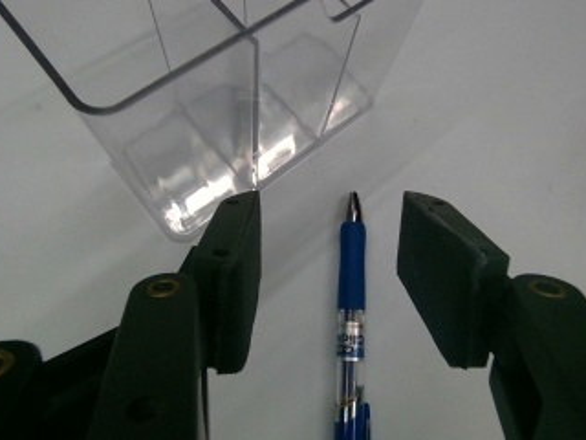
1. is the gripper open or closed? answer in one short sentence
the gripper is open.
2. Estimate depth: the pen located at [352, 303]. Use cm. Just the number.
16.4
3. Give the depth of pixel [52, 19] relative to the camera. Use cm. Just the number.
20.9
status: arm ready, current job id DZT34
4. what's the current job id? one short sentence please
the current job id is DZT34.
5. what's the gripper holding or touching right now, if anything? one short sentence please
the gripper isn't holding anything.
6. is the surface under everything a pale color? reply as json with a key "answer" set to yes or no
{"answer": "yes"}
